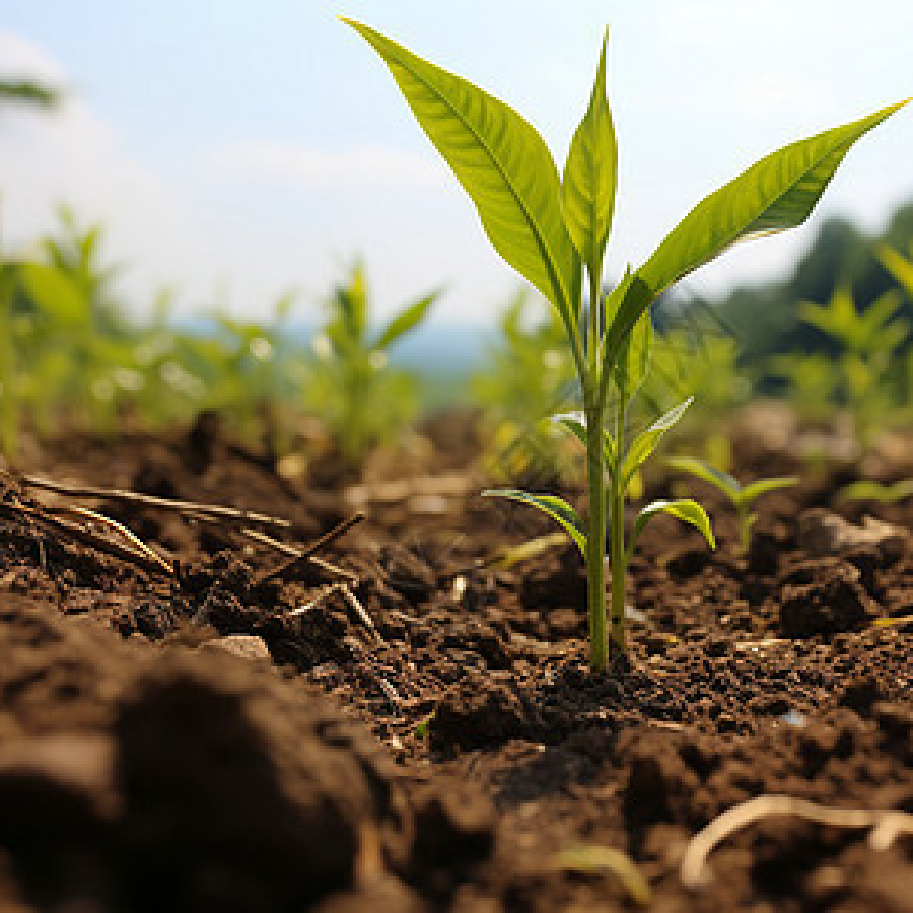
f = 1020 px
[request] does the camera sit more than 37 centimeters from the dry twig located at (835, 820)
Answer yes or no.
[reply] no
[request] Depth to the broad green leaf located at (494, 171), please. [centimetres]
[reply] 25.9 centimeters
[request] how far away is the point at (342, 622) from the camera in this shot
[centimetres]
[reply] 29.6 centimeters
